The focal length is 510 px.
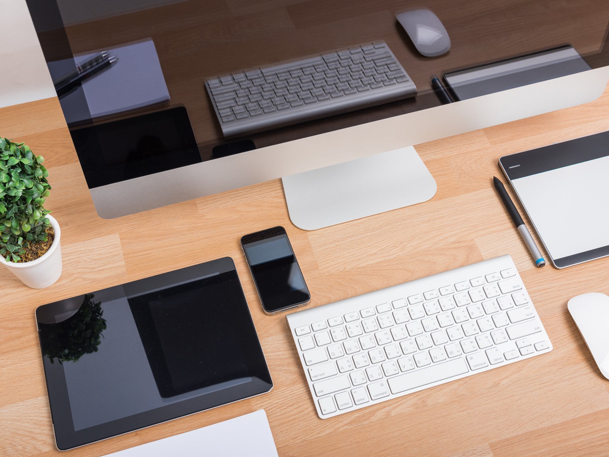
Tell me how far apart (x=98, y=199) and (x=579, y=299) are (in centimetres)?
64

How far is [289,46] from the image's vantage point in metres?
0.57

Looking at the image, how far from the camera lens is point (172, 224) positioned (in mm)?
748

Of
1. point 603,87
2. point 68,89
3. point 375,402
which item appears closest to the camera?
point 68,89

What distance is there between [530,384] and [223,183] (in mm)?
467

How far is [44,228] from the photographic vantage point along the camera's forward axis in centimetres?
65

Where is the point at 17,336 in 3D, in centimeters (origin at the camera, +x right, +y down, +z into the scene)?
(-37, 14, 65)

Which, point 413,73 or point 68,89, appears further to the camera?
point 413,73

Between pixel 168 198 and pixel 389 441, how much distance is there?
0.41 meters

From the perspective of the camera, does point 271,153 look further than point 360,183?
No

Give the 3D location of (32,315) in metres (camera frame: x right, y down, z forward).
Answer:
(-0.36, 0.12, 0.67)

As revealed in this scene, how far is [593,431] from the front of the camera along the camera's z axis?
2.02ft

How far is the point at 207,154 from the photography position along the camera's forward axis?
2.02ft

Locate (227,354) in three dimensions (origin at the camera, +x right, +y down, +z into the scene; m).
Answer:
(-0.10, 0.16, 0.65)

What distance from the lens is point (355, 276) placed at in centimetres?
71

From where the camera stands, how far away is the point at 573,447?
61cm

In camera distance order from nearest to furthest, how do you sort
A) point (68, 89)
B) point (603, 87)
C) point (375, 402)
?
point (68, 89), point (375, 402), point (603, 87)

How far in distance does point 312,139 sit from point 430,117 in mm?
170

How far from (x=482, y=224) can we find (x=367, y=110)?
0.85ft

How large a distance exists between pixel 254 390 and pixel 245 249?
0.20 m

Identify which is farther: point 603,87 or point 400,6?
point 603,87

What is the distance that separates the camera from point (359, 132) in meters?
0.67

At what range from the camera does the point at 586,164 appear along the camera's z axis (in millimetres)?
792
